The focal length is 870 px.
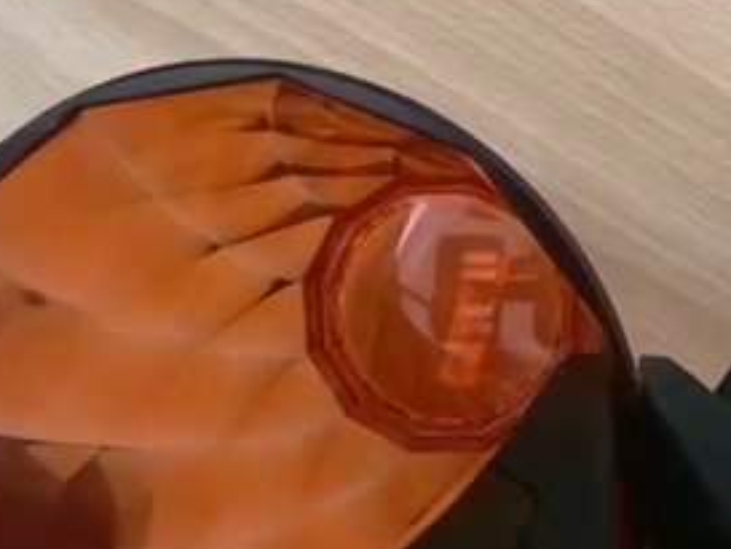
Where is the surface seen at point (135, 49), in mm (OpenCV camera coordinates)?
(-61, -62, 253)

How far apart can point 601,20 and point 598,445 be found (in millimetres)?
164

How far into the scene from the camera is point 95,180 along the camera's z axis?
0.434 feet

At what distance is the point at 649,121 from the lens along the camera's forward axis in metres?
0.208

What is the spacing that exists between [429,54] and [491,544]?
18.3 centimetres

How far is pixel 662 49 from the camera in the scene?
208 mm

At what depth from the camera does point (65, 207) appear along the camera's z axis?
0.133m

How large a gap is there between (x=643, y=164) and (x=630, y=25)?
1.44 inches

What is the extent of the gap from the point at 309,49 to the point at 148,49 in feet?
0.150

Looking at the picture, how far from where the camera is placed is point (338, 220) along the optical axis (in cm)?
12.9

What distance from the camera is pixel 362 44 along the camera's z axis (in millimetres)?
234

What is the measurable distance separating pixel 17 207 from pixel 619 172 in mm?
136

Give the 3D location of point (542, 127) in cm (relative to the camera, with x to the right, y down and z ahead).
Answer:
(4.5, -3.8, 21.7)

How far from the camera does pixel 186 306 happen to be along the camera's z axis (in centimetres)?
13.3

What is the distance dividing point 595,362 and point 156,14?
19.3cm

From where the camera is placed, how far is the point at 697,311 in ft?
0.657

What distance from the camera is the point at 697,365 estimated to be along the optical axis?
0.199m

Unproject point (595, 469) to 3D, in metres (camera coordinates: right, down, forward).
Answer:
(0.020, 0.017, 0.072)
